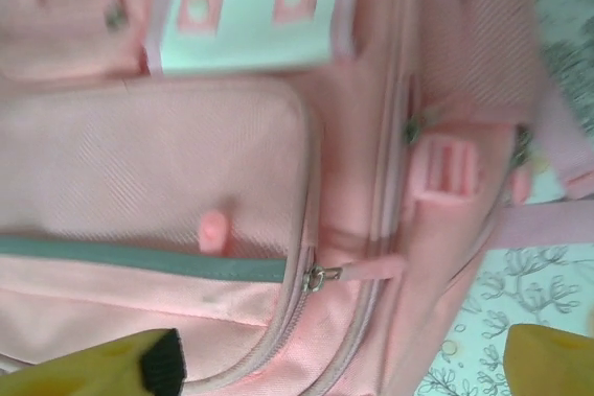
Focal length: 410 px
[INFO] fingers to the bag at <298, 214> forward along the gripper's axis (centimeters): 9
[INFO] the bag at <298, 214> L/R of the gripper: left
